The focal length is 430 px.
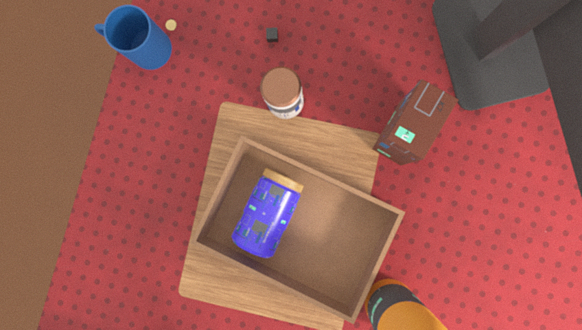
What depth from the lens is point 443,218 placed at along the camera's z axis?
0.770 m

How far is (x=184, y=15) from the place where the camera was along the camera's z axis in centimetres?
81.8

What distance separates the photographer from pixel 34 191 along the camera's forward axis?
146.4 centimetres

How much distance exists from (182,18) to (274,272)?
506 mm

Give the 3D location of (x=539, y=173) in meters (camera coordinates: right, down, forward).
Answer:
(0.444, 0.015, 0.765)

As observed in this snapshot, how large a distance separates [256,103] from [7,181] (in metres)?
1.144

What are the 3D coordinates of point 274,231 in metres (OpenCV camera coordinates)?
(-0.028, 0.110, 0.711)

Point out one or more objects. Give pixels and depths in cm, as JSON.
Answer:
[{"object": "jar", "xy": [267, 214], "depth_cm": 70.5}, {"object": "box", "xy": [415, 124], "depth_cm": 61.5}, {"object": "mug", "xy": [132, 34], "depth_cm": 80.4}, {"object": "can", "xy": [282, 92], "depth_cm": 67.5}]

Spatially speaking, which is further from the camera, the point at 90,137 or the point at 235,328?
the point at 90,137

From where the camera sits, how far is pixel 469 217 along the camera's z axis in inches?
30.21

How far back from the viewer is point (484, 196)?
2.520 feet

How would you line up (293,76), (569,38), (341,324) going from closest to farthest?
(569,38) → (293,76) → (341,324)

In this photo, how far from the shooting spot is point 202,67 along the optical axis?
81.1cm

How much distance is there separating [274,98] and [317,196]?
207 mm

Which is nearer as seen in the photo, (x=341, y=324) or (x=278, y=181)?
(x=278, y=181)

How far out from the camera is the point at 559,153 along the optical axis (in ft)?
2.509

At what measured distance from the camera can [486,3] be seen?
0.777 m

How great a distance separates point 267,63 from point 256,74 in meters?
0.029
